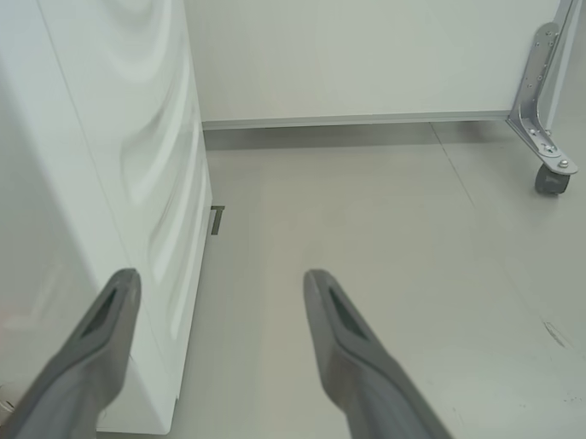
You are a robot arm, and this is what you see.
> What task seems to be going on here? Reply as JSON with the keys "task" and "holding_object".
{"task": "unclear; the open gripper is pointed toward the floor beside a large ridged panel", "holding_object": false}
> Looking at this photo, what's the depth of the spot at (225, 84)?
758 millimeters.
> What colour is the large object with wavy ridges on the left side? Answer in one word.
White
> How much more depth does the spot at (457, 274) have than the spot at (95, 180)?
362 millimeters.
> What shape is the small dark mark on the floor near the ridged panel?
Like the number 7
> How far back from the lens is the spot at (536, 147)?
765 millimeters.
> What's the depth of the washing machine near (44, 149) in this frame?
186 millimeters.
